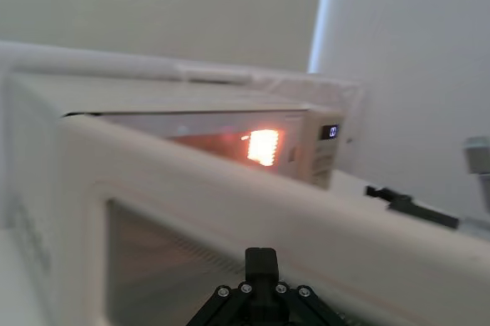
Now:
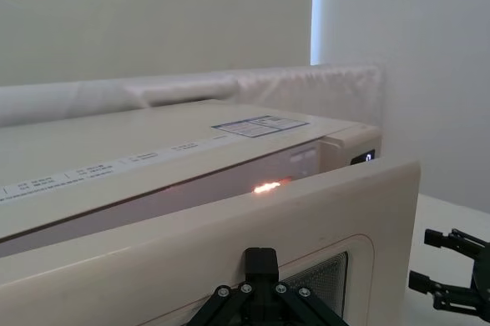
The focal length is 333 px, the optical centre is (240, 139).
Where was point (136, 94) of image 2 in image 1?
[182, 71]
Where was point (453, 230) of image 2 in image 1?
[384, 188]
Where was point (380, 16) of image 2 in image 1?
[370, 43]
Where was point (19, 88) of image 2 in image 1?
[108, 53]
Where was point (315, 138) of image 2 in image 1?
[303, 109]
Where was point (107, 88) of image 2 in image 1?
[162, 63]
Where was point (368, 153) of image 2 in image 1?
[334, 126]
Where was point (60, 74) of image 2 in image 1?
[125, 48]
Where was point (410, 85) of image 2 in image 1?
[386, 101]
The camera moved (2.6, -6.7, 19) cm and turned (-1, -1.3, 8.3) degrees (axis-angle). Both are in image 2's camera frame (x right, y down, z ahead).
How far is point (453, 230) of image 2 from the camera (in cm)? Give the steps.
Match in image 1: (384, 188)
Lens distortion: small
Corrected for the turn = (384, 188) rotated by (1, 1.3, -8.3) degrees = (398, 161)
Disparity in y = 161 - 230 = -69 px
Pixels from centre = 161 - 139 = 22 px
Depth = (focal length * move down - pixels from centre * move ahead) / disparity = (333 * (-6.7) - 22 * 19) / (-69) = (-2231.1 - 418) / (-69) = -2649.1 / (-69) = 38.4 cm
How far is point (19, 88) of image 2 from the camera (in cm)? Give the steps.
Match in image 1: (108, 53)
Lens distortion: small
Corrected for the turn = (108, 53) rotated by (1, 1.3, -8.3) degrees = (105, 67)
Disparity in x = 105 - 19 = 86 px
Pixels from centre = 105 - 240 = -135 px
Depth = (focal length * move right - pixels from centre * move ahead) / disparity = (333 * 2.6 - (-135) * 19) / 86 = (865.8 - (-2565)) / 86 = 3430.8 / 86 = 39.9 cm
